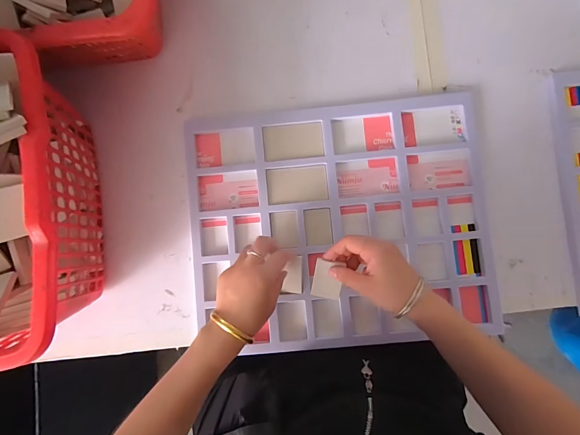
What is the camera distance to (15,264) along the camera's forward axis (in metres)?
0.362

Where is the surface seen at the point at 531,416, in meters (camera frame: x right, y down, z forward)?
(0.231, 0.190, 0.304)

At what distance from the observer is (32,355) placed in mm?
317

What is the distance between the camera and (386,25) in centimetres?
48.6

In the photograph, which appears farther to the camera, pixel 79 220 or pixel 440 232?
pixel 440 232

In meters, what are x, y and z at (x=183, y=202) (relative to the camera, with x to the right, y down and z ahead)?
(-0.164, -0.023, 0.490)

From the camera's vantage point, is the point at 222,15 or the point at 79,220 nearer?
the point at 79,220

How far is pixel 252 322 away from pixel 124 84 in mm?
412

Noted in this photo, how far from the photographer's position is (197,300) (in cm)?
46.5

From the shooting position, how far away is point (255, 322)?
38.0 centimetres

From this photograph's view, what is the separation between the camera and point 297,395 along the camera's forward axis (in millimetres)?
399

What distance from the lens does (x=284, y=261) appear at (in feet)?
1.310

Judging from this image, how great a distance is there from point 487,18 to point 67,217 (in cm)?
64.0

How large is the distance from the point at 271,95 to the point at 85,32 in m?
0.246

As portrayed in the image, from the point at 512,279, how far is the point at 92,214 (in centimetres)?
60.7

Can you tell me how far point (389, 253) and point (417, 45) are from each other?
33.2cm

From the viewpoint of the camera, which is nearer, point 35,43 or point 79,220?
point 35,43

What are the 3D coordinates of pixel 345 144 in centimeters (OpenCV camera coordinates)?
(8.3, -11.0, 47.8)

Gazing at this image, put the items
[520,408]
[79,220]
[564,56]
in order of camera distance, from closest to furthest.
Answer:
[520,408]
[79,220]
[564,56]

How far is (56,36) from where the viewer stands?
1.164ft

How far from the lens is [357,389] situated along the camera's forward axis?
15.52 inches

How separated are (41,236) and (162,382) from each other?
0.651 feet

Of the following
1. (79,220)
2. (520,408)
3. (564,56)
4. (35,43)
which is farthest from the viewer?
(564,56)
